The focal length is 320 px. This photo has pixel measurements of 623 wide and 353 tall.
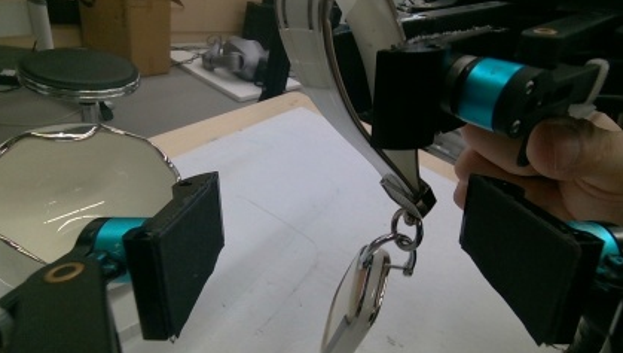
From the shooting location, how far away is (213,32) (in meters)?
2.918

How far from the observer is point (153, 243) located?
6.8cm

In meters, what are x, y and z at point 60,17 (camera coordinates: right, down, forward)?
(-1.588, -1.006, 2.018)

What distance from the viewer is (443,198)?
0.536 m

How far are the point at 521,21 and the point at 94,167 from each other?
311 millimetres

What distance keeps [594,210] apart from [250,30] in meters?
3.359

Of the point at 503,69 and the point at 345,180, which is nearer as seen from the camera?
the point at 503,69

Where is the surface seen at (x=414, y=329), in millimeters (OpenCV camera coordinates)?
(101, 151, 316)

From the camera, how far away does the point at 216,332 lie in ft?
0.869

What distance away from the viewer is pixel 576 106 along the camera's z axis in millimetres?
93

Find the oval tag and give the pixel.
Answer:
(360, 303)

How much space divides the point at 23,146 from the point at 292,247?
24.9cm

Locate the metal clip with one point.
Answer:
(406, 198)

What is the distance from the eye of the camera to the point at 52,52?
103.4cm

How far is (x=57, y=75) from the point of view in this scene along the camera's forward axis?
3.041 feet

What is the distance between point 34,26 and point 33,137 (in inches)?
70.62

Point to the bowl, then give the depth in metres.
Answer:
(63, 182), 0.263 metres

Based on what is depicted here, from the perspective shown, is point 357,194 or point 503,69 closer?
point 503,69

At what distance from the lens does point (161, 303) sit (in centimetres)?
7.1
